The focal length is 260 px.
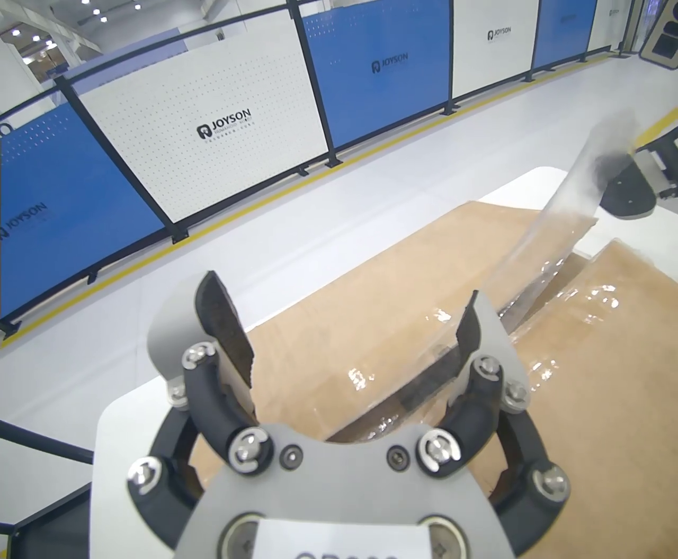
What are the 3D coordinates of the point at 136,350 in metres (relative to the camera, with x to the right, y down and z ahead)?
(-1.126, 0.381, 1.310)

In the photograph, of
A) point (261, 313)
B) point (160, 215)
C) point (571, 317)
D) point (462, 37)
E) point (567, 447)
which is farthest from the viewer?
point (462, 37)

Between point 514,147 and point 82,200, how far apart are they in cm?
312.9

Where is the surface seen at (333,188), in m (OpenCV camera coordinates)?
(-0.096, -0.731, 2.028)

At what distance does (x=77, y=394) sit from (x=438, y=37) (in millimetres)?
3659

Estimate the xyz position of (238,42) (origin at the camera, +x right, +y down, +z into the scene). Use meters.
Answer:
(-0.701, -1.543, 1.547)

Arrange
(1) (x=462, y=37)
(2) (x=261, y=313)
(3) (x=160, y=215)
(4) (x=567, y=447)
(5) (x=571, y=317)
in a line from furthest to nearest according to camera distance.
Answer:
(1) (x=462, y=37) > (3) (x=160, y=215) > (2) (x=261, y=313) > (5) (x=571, y=317) > (4) (x=567, y=447)

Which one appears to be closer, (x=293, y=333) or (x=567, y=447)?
(x=567, y=447)

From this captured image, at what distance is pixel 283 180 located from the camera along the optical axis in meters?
2.304

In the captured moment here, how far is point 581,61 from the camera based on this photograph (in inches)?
121.08

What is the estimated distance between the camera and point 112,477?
0.985ft

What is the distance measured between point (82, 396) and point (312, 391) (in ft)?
5.734

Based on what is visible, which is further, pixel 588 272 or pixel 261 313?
pixel 261 313

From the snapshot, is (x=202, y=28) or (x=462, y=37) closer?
(x=202, y=28)

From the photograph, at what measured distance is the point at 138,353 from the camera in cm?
129.4

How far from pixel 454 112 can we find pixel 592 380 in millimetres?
3223

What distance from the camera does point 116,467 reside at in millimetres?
308

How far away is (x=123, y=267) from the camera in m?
1.924

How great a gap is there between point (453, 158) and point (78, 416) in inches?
110.56

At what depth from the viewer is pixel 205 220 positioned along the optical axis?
211.0 cm

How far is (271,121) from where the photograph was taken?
190.8 cm

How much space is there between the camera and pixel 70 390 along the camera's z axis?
1.218 meters

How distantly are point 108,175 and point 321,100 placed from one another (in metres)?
1.628
